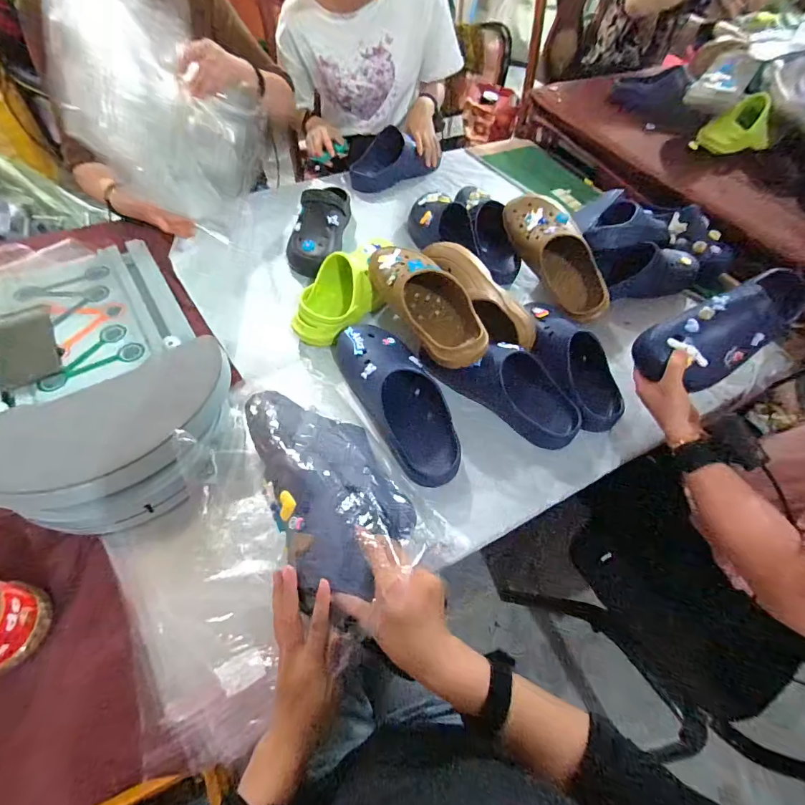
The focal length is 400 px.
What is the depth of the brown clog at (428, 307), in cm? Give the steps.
Endpoints: (378, 248), (479, 361)
Actual size ~ 25.7 cm
Apparent size = sqrt((479 - 378)**2 + (361 - 248)**2) = 152 px
Depth = focal length * actual size / apparent size = 400 * 25.7 / 152 = 67.6 cm
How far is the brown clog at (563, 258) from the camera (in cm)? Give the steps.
Endpoints: (516, 197), (598, 316)
Actual size ~ 28.4 cm
Apparent size = sqrt((598 - 516)**2 + (316 - 197)**2) = 145 px
Depth = focal length * actual size / apparent size = 400 * 28.4 / 145 = 78.3 cm
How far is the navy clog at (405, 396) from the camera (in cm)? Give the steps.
Endpoints: (349, 326), (453, 479)
Actual size ~ 29.2 cm
Apparent size = sqrt((453 - 349)**2 + (479 - 326)**2) = 185 px
Depth = focal length * actual size / apparent size = 400 * 29.2 / 185 = 63.1 cm
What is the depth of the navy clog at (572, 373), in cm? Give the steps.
Endpoints: (531, 304), (612, 427)
Actual size ~ 25.6 cm
Apparent size = sqrt((612 - 531)**2 + (427 - 304)**2) = 147 px
Depth = focal length * actual size / apparent size = 400 * 25.6 / 147 = 69.7 cm
